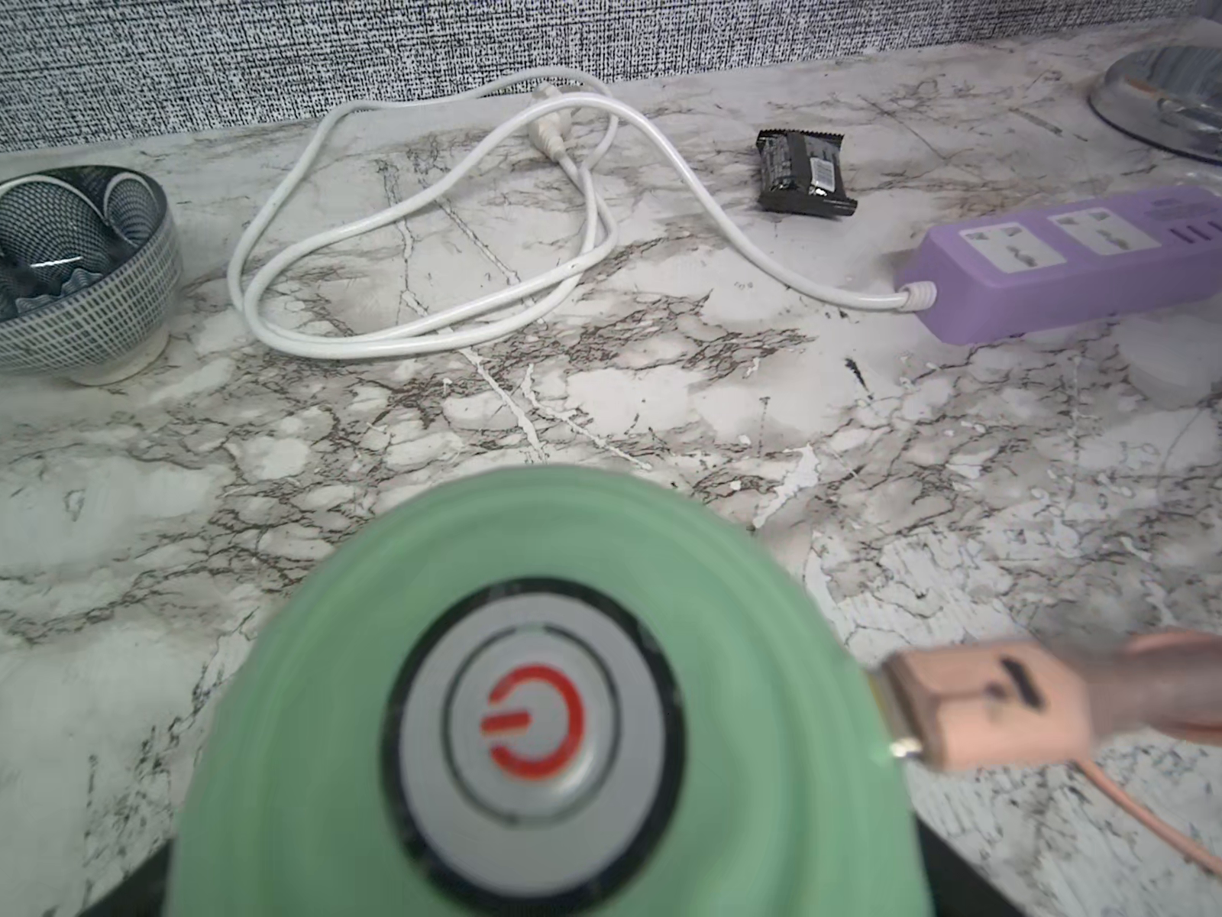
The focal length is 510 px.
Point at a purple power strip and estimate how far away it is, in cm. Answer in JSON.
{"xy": [1023, 272], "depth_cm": 22.7}
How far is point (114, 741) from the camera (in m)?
0.16
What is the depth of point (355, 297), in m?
0.28
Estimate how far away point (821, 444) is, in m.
0.21
